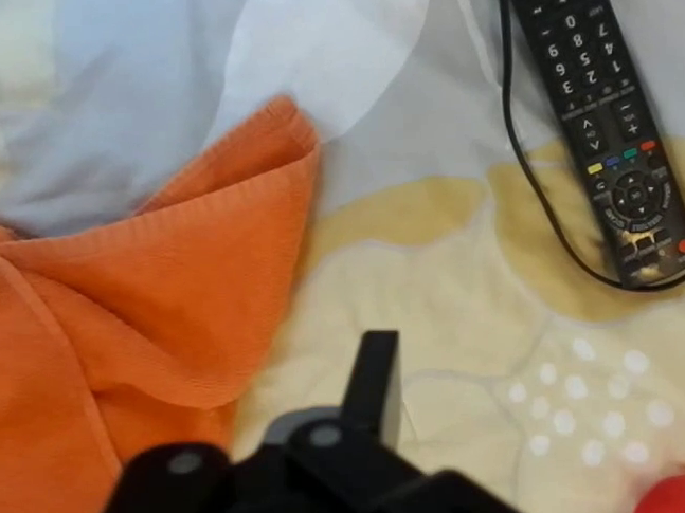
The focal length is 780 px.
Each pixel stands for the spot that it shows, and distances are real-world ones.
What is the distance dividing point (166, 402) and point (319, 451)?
1.191 ft

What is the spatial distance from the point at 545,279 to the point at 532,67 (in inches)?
4.87

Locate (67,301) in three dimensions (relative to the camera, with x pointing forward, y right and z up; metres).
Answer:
(0.453, -0.148, -0.025)

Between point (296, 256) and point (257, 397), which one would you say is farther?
point (257, 397)

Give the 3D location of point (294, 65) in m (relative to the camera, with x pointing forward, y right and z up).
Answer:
(0.445, -0.025, 0.107)

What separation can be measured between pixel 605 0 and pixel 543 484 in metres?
0.294

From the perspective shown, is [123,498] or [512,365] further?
[512,365]

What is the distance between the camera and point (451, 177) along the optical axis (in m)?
0.448

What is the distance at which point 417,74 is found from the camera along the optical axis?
0.438 meters

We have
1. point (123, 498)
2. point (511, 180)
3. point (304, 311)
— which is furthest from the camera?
point (304, 311)

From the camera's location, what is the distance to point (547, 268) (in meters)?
0.450

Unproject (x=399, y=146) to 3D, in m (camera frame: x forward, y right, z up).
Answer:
(0.448, 0.033, 0.063)

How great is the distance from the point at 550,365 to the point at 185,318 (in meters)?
0.217

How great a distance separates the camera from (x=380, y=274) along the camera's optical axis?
46.4 centimetres

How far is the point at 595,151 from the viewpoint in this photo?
42.2 centimetres

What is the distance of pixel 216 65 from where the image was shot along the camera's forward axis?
1.477 feet

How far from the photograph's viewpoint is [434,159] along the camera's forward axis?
44.7 cm

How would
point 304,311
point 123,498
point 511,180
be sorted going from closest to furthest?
1. point 123,498
2. point 511,180
3. point 304,311

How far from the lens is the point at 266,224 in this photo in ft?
1.442

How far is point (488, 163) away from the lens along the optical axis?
17.46 inches

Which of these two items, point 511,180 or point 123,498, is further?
point 511,180

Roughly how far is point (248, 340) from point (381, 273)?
86 mm

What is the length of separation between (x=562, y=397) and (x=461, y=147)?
0.547 ft
